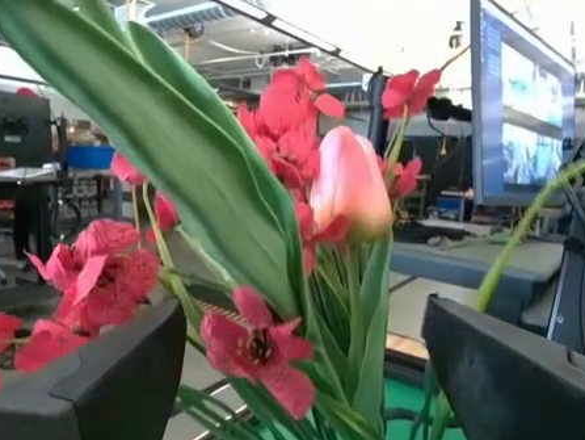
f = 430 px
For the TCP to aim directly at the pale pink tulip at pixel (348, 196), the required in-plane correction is 1.7 cm to the right and 1.8 cm up.
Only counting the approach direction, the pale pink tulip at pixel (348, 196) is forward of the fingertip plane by 5.1 cm.
